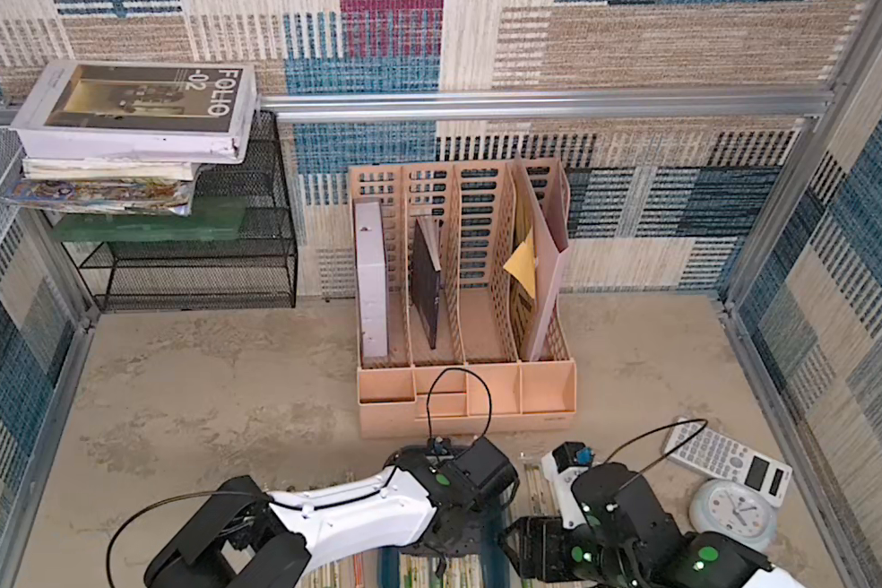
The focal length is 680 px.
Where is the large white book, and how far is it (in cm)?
(152, 111), 85.0 cm
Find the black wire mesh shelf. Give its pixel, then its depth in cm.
(258, 271), 122.1 cm
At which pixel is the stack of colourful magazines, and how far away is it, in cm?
(100, 186), 84.3 cm
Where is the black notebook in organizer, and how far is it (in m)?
(426, 270), 1.036 m
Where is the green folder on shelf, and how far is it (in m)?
(201, 225), 0.964 m
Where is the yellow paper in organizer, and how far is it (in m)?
(521, 264), 0.903 m
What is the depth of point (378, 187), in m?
1.100
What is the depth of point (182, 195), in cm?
82.1
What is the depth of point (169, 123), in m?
0.852
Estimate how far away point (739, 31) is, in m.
0.908
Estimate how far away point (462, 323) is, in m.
1.194
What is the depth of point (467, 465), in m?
0.747
